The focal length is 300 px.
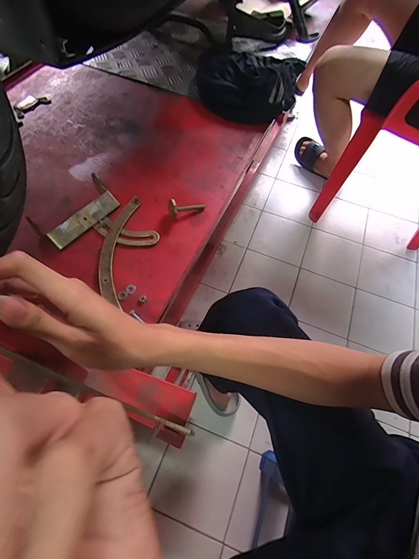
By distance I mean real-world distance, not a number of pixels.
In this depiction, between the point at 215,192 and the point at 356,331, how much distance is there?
697 mm

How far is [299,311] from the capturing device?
0.983m

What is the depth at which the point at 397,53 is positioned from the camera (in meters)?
0.775

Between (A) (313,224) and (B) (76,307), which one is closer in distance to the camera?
(B) (76,307)

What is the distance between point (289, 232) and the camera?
1162 mm

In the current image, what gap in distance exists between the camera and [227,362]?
0.285 meters

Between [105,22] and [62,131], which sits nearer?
[105,22]

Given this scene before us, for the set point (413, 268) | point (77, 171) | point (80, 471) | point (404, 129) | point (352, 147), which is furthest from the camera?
point (413, 268)

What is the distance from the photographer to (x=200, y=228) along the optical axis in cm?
49.8

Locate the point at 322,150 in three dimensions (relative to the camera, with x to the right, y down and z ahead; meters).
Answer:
(0.467, -0.533, 1.233)

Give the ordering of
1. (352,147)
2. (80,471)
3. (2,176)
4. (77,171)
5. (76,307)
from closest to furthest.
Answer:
(80,471), (76,307), (2,176), (77,171), (352,147)

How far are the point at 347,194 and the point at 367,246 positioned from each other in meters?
0.440

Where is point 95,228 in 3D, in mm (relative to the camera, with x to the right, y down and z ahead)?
(-189, -84, 494)

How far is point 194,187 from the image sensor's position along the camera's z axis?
1.832ft

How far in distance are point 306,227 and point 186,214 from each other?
0.789m

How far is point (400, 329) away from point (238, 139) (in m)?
0.808

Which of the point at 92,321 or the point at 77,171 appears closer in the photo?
the point at 92,321

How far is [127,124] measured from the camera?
0.639 meters

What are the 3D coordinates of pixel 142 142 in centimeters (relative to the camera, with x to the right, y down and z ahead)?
(-13.8, -28.1, 61.2)

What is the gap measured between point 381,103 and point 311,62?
776 millimetres

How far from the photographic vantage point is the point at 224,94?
2.178 feet

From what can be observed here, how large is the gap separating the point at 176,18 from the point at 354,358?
1.081 meters

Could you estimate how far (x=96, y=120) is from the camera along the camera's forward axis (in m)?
0.648
